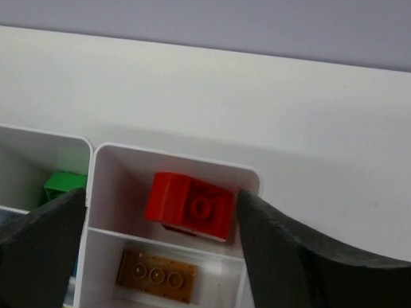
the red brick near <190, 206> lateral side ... right
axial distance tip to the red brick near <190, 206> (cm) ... 2.8
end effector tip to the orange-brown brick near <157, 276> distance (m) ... 0.150
